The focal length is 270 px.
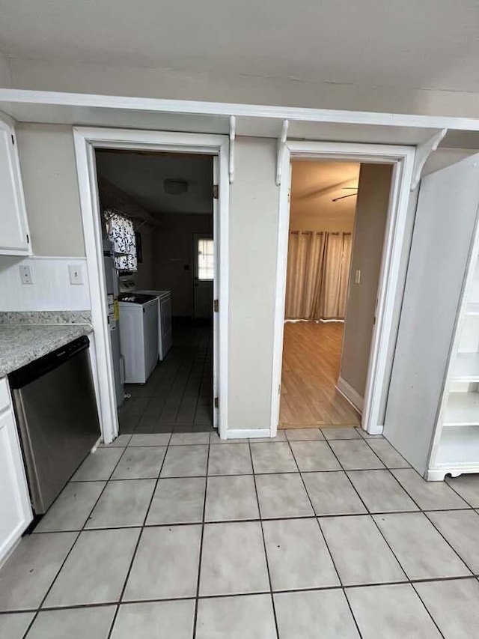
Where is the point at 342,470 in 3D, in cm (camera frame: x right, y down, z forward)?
(67, 98, 177)

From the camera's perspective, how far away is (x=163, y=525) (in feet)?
4.50

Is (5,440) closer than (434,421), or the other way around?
(5,440)

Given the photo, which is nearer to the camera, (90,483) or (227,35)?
(227,35)

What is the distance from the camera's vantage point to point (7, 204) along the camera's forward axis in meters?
1.53

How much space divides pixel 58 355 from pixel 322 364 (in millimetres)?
3047

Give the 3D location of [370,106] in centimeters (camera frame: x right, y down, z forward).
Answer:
(81, -133, 169)

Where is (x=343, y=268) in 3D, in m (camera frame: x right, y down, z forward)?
(2.27, -1.11, 5.96)

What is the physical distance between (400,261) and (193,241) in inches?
199

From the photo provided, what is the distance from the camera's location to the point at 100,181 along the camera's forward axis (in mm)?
3213

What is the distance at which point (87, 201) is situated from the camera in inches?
65.7

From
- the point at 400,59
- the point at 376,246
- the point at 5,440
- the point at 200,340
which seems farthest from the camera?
the point at 200,340

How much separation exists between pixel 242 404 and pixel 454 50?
93.0 inches

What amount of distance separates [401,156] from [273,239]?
3.16 feet

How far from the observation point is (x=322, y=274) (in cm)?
593

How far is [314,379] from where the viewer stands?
314 cm

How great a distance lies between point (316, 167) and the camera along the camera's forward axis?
9.68ft

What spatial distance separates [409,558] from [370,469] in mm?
563

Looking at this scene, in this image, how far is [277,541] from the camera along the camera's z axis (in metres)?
1.30

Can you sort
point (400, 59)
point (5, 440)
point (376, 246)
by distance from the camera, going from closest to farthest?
point (5, 440), point (400, 59), point (376, 246)

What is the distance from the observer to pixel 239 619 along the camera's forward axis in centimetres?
101

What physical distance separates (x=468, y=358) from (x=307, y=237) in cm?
443

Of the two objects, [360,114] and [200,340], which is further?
[200,340]
